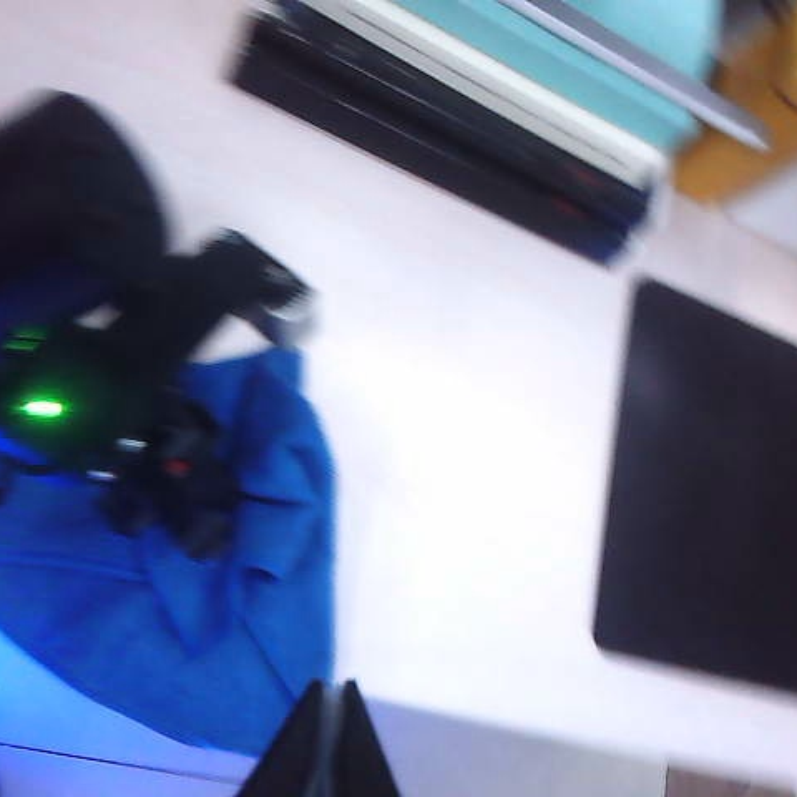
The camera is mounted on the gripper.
**Find: distance between gripper tips and the bright blue rag located at x=205, y=651.**
0.296 m.

